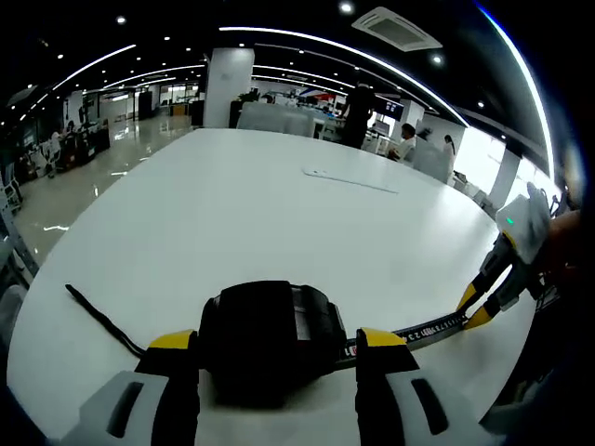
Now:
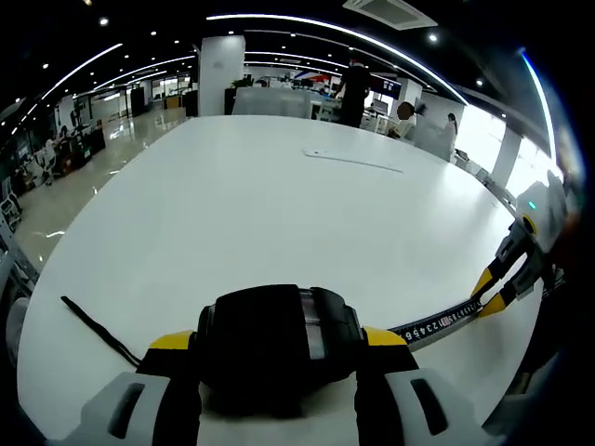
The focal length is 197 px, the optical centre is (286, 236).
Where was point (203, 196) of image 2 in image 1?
[207, 206]
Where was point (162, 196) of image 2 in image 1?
[167, 202]
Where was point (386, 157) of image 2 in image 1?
[383, 178]
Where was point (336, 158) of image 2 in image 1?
[334, 177]
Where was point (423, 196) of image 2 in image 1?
[416, 216]
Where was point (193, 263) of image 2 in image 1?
[196, 266]
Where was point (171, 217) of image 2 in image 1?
[176, 223]
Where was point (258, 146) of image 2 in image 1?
[261, 162]
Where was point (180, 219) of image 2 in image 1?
[185, 225]
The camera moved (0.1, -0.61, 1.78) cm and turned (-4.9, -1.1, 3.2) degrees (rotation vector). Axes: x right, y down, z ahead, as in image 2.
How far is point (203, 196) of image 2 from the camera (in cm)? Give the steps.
Same point in image 1: (207, 206)
Lens distortion: too large to triangulate
Estimated depth: about 26.7 cm
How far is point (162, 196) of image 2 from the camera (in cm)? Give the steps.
Same point in image 1: (167, 202)
Lens distortion: too large to triangulate
Estimated depth: about 25.9 cm
